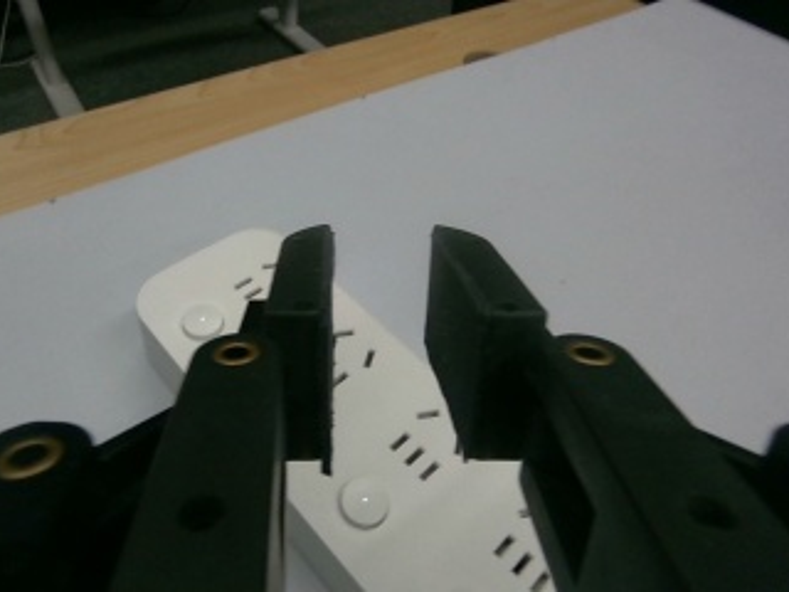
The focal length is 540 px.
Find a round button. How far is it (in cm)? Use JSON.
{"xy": [363, 494], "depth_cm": 15.8}
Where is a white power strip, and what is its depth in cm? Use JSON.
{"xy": [412, 524], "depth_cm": 15.6}
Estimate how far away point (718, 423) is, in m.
0.222
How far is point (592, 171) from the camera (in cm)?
32.8
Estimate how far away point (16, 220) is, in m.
0.261
